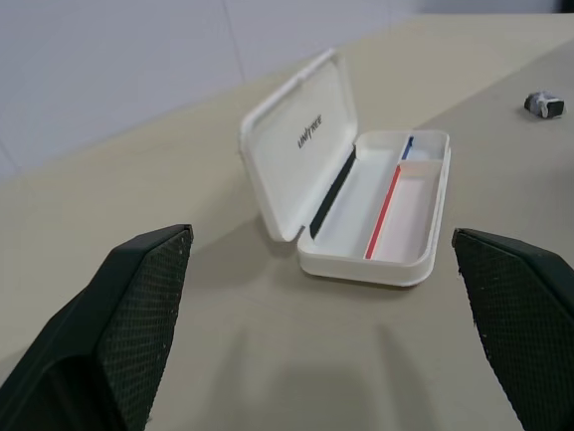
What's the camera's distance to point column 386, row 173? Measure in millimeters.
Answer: about 365 millimeters
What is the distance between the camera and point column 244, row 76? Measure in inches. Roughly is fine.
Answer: about 29 inches
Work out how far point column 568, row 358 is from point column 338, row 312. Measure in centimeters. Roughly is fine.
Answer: about 19 centimeters
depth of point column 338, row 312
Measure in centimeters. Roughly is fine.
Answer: about 25 centimeters
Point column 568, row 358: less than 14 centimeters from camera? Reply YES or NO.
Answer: YES
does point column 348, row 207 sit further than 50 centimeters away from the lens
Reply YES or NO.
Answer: NO
